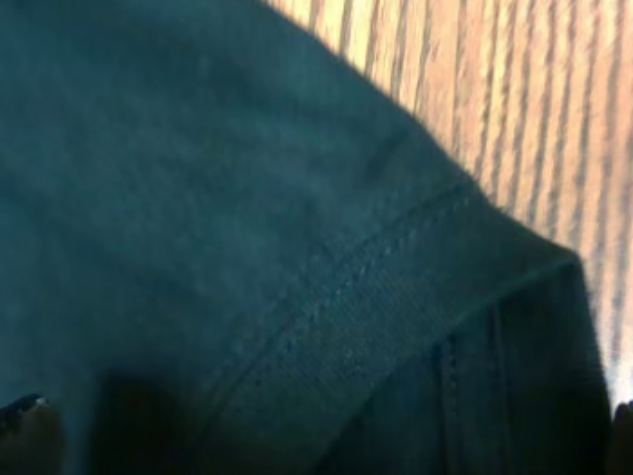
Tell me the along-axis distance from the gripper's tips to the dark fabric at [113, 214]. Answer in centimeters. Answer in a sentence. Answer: Depth-wise, along the approach, the dark fabric at [113, 214] lies in front of the fingers by 3 centimeters.
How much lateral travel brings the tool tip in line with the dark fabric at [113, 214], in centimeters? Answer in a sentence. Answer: Measured left/right from the fingertips, the dark fabric at [113, 214] sits 4 centimeters to the left.
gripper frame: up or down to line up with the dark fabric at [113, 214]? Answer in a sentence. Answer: In the tool frame, pointing straight at the dark fabric at [113, 214] requires the gripper to move up.
